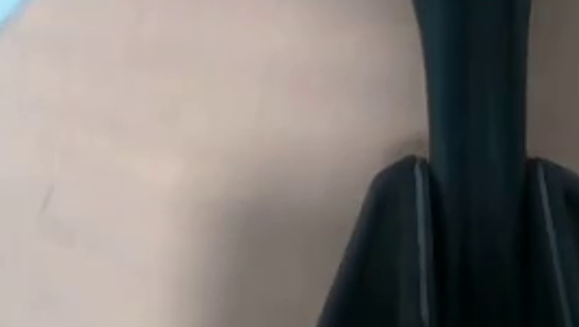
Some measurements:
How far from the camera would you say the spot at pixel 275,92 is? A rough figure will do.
16 cm

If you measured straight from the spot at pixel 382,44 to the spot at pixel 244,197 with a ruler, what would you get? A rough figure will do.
5 cm

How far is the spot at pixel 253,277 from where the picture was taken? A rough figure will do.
15 cm

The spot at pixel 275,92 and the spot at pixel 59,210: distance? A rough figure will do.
5 cm

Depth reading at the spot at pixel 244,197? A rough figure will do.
16 cm

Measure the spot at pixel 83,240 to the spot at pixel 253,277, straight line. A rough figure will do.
4 cm

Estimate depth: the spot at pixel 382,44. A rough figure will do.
16 cm

